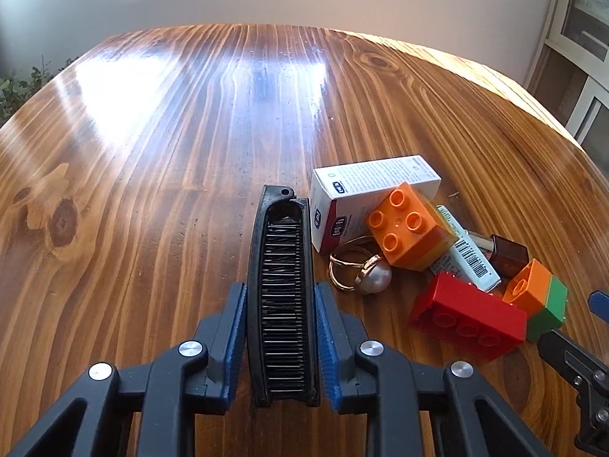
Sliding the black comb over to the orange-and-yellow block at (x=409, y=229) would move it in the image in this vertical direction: up.
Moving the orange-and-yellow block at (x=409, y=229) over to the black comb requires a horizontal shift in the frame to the left.
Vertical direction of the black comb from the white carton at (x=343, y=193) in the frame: down
